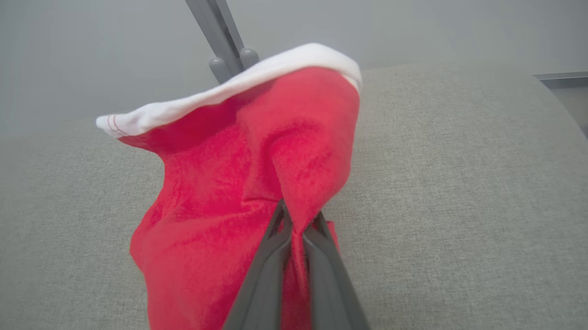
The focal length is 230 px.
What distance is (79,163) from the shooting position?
0.239 metres

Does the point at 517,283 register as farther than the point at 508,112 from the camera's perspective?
No

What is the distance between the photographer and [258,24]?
0.450 metres

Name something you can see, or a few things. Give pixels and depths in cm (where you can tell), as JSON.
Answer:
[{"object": "garment", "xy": [229, 193]}, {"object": "post", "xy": [220, 31], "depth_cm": 46.3}]

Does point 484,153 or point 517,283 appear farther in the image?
point 484,153

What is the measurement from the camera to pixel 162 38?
0.461 metres

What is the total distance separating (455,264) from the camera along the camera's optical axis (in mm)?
144

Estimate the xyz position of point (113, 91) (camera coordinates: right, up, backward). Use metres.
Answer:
(-0.470, 0.190, -0.580)

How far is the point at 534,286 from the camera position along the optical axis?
0.140 meters

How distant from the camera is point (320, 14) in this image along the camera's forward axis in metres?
0.433

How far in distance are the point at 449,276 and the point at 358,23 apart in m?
0.469

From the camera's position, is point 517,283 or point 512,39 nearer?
point 517,283

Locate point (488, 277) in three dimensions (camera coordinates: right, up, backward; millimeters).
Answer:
(126, -74, -142)

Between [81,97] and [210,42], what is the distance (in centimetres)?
42.1

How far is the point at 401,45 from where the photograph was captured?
492mm

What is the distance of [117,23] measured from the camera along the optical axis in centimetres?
42.7

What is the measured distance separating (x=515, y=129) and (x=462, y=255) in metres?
0.136

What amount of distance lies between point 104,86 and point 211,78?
279 mm
